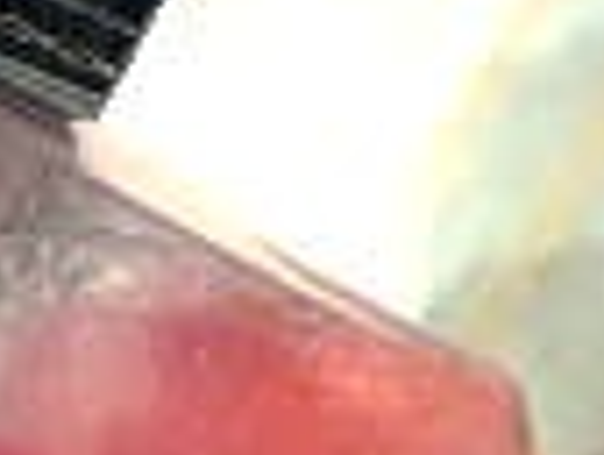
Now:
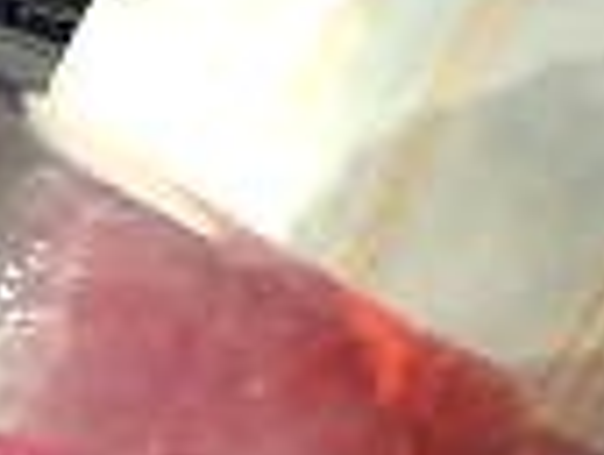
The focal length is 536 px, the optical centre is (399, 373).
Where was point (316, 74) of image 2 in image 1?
[385, 196]
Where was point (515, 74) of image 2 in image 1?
[557, 236]
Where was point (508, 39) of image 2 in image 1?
[551, 203]
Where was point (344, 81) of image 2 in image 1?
[412, 209]
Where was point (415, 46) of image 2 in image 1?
[475, 192]
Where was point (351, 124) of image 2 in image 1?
[420, 250]
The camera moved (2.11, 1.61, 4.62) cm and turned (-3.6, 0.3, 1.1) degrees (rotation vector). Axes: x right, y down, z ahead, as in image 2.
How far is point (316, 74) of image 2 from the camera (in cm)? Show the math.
Match in image 1: (385, 196)
Lens distortion: too large to triangulate
Depth ~ 17.9 cm
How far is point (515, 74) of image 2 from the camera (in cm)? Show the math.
Match in image 1: (557, 236)
Lens distortion: too large to triangulate
Depth ~ 11.8 cm
